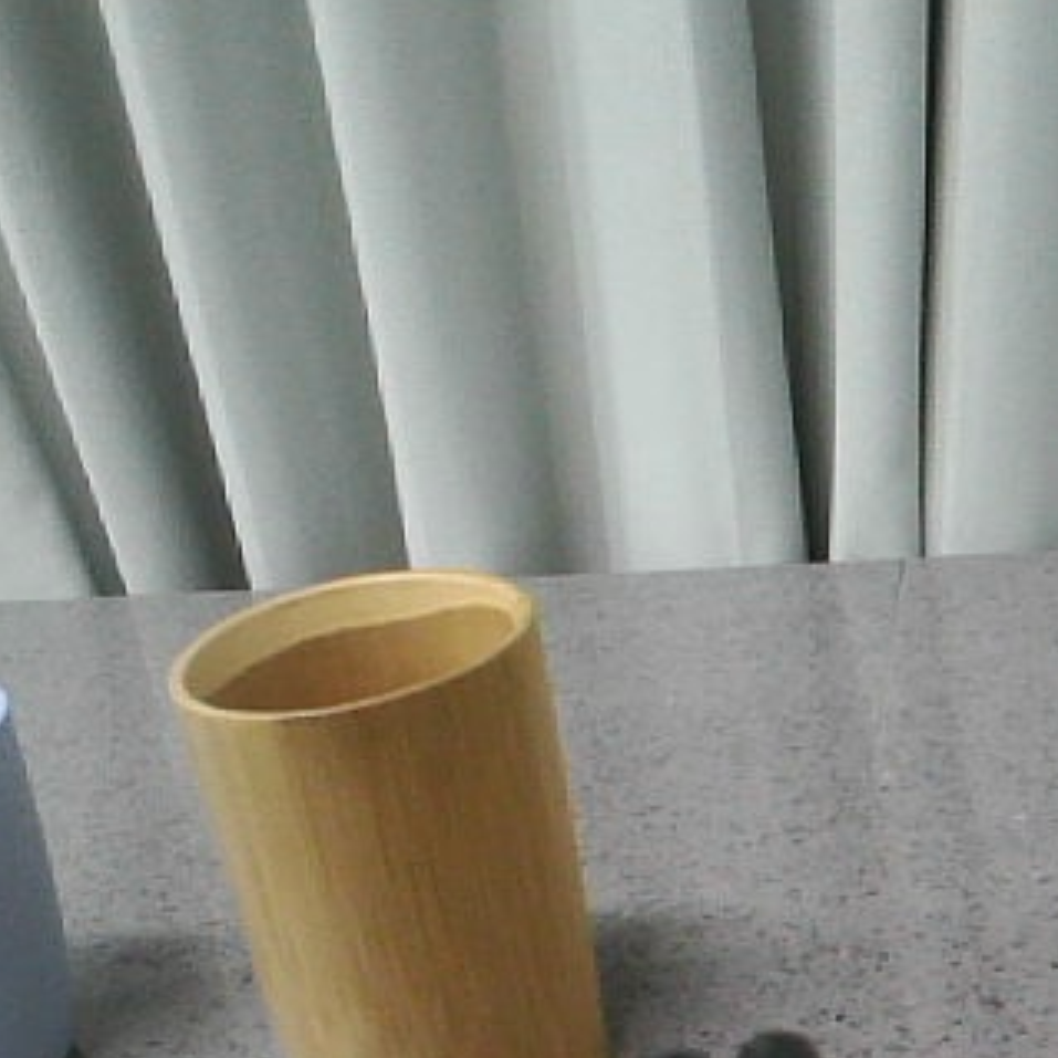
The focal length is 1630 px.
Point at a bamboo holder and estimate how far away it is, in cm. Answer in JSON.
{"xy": [373, 734], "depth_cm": 33.5}
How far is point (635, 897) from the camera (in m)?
0.498
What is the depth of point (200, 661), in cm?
37.1
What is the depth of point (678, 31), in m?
0.643
